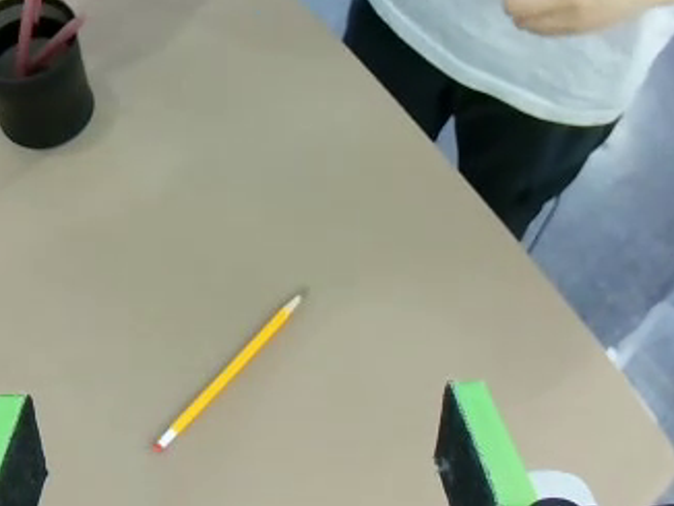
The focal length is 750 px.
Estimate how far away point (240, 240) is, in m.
0.567
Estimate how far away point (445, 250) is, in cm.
56.7
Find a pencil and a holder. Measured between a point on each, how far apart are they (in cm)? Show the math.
Pencil: at (228, 372), depth ~ 51.5 cm
Holder: at (36, 79), depth ~ 51.9 cm
Offset across the image ~ 24.7 cm
Depth offset = 51.9 - 51.5 = 0.4 cm
Total distance = sqrt(offset across the image**2 + depth offset**2) = sqrt(24.7**2 + 0.4**2) = 24.7 cm
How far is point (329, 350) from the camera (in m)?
0.531
